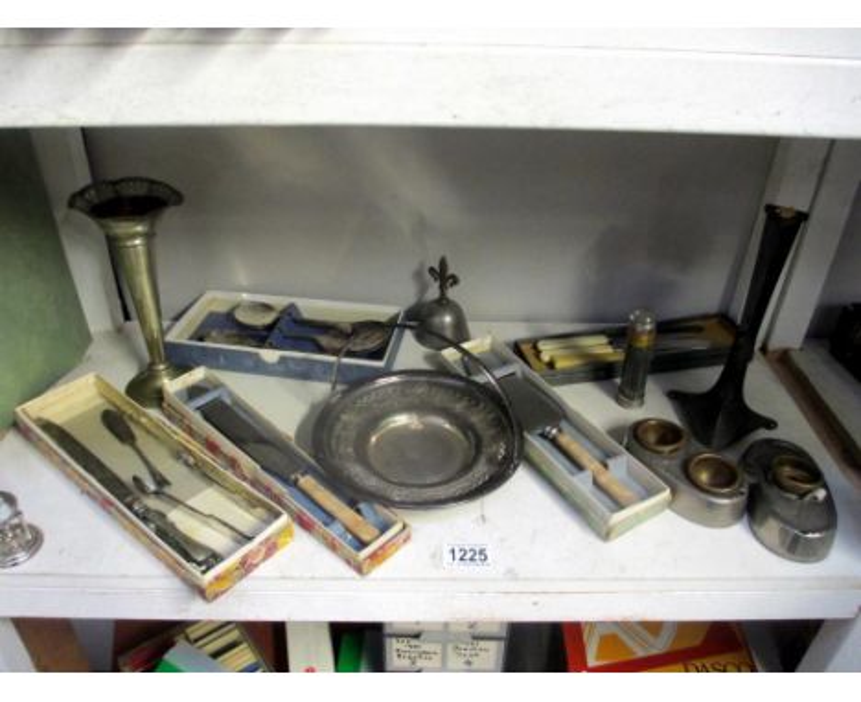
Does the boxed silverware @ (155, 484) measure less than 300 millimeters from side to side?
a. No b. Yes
b.

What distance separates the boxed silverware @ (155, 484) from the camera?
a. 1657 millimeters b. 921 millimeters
b.

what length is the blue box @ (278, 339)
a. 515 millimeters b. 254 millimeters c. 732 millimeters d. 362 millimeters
b.

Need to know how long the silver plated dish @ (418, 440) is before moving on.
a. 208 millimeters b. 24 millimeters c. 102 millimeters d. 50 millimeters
a.

